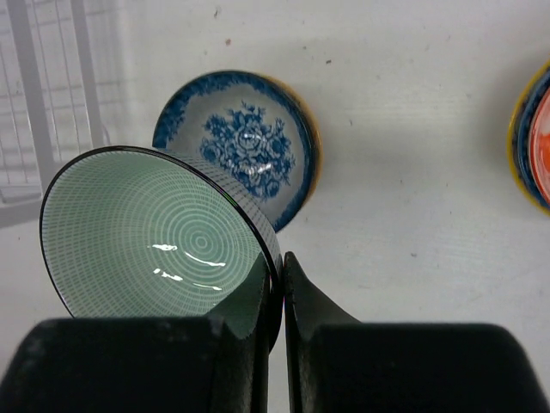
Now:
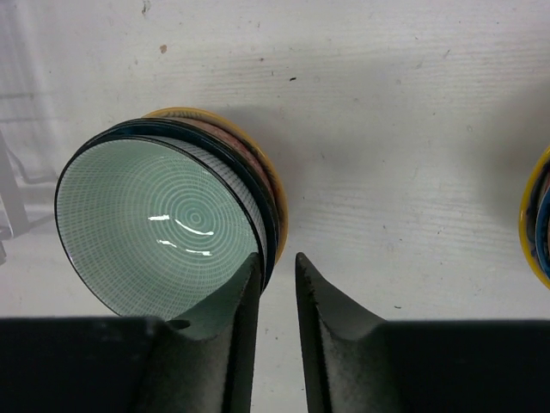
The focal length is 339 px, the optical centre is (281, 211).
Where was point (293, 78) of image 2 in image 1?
[329, 61]
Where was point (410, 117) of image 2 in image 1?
[422, 88]
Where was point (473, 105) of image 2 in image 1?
[472, 77]
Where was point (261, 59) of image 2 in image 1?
[304, 47]
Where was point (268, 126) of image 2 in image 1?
[308, 99]
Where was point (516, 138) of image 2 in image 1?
[508, 102]
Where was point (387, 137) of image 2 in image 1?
[403, 105]
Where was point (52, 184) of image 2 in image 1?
hidden
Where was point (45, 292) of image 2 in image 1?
hidden
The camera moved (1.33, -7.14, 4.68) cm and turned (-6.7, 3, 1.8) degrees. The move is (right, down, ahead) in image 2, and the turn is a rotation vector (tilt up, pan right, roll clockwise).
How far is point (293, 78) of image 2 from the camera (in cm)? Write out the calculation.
In image 1: (329, 61)
Lens distortion: small
Corrected for the turn = (329, 61) rotated by (6.7, -3, -1.8) degrees = (308, 11)
Parallax in y = 11 - 78 = -67 px
Pixels from centre = 11 - 211 = -200 px
Depth = (focal length × move down - pixels from centre × move ahead) / parallax = (339 × (-7.14) - (-200) × 4.68) / (-67) = (-2420.46 - (-936)) / (-67) = -1484.46 / (-67) = 22.2 cm
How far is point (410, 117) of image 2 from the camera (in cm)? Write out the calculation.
In image 1: (422, 88)
Lens distortion: small
Corrected for the turn = (422, 88) rotated by (6.7, -3, -1.8) degrees = (404, 40)
Parallax in y = 40 - 117 = -77 px
Pixels from centre = 40 - 211 = -171 px
Depth = (focal length × move down - pixels from centre × move ahead) / parallax = (339 × (-7.14) - (-171) × 4.68) / (-77) = (-2420.46 - (-800.28)) / (-77) = -1620.18 / (-77) = 21.0 cm
